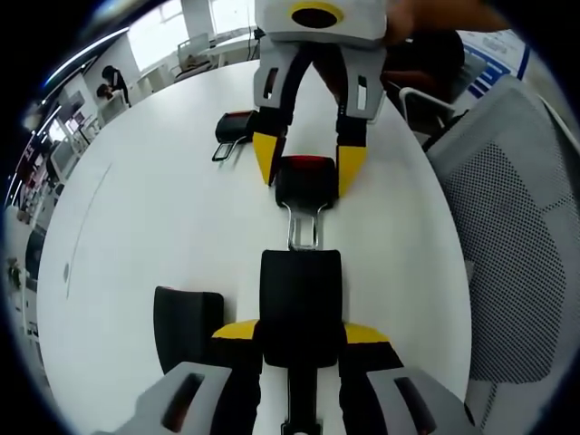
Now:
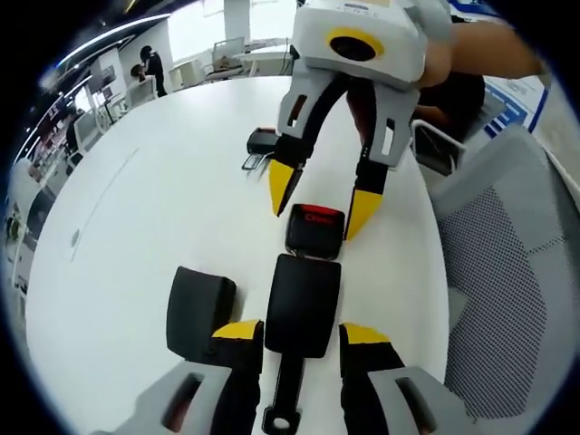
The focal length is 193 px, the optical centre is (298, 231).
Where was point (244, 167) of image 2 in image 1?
[215, 158]
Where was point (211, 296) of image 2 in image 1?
[195, 315]
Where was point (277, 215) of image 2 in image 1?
moved
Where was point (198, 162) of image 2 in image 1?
[171, 163]
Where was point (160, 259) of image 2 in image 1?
[144, 276]
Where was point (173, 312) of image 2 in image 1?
[161, 335]
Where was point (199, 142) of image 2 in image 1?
[171, 142]
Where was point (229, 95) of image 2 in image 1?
[200, 88]
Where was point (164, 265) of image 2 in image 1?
[149, 282]
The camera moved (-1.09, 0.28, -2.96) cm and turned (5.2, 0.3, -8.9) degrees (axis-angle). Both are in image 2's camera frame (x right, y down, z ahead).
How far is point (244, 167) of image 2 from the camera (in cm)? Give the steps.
In image 1: (215, 158)
Lens distortion: too large to triangulate
Depth ≈ 23.4 cm
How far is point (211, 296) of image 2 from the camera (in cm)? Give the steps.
In image 1: (195, 315)
Lens distortion: too large to triangulate
Depth ≈ 12.9 cm
